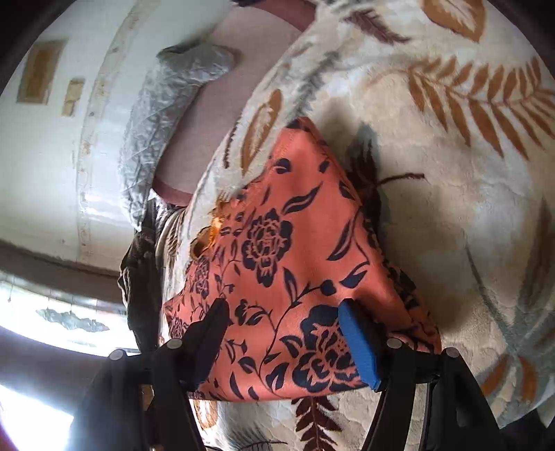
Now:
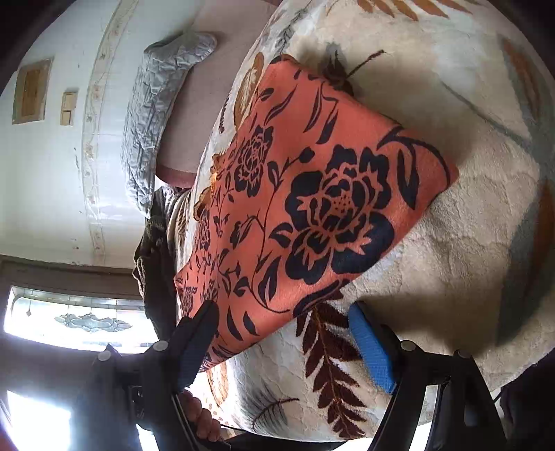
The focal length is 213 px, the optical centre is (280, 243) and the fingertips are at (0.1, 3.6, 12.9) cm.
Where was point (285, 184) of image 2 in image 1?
[303, 307]
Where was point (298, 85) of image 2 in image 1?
[324, 184]
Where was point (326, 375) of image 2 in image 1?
[313, 433]
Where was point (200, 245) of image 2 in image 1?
[196, 288]
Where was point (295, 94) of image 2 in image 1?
[319, 195]
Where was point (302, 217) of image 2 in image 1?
[313, 340]
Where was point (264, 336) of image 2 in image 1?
[263, 400]
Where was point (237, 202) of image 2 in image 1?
[244, 278]
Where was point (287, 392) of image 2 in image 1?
[277, 437]
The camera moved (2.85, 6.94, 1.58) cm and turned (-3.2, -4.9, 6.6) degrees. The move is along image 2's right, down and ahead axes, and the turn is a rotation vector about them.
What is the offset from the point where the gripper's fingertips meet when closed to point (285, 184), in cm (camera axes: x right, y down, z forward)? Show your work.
Same point in image 1: (303, 307)
Lens distortion: small
Corrected for the turn = (303, 307) rotated by (3.2, 4.9, -6.6) degrees = (328, 291)
Shift in y = 291 - 184 = 107 px
Pixels from centre = 291 - 243 = 48 px
Depth = (focal length * move down - pixels from centre * move ahead) / shift = (213 * 6.94 - 48 * 1.58) / 107 = (1478.22 - 75.84) / 107 = 1402.38 / 107 = 13.1 cm
Right of the camera ≈ 0.3 cm
Down from the camera ≈ -3.8 cm
Offset = (right, down, depth) - fingertips = (0.3, -3.8, 13.1) - (0.1, 3.6, 12.9) = (0.2, -7.4, 0.2) cm
Would the fingertips close on that exact spot? no
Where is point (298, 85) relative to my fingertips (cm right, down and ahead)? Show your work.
Same point in image 1: (324, 184)
Lens distortion: too large to triangulate
Depth ≈ 13.1 cm
Right of the camera ≈ 1.4 cm
Down from the camera ≈ -12.3 cm
Offset = (right, down, depth) - fingertips = (1.4, -12.3, 13.1) - (0.1, 3.6, 12.9) = (1.3, -15.9, 0.2) cm
Would the fingertips close on that exact spot? no
